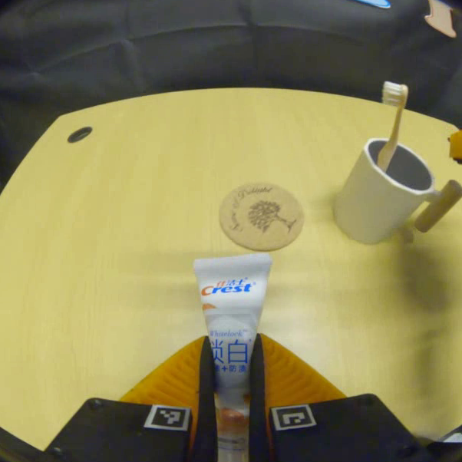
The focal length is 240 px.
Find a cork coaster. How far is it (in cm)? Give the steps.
Pixel: (260, 212)
Opposite edges: (219, 216), (303, 216)
Size in the image = 303 − 219 = 84 px
True size ≈ 9.4 cm
Depth = focal length × true size / size in the image = 240 × 9.4 / 84 = 26.9 cm
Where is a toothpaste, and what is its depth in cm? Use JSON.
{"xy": [233, 277], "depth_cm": 13.6}
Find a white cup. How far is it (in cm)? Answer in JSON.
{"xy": [380, 198], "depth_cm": 19.3}
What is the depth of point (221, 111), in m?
0.397
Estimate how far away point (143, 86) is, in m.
0.507
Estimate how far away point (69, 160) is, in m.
0.339
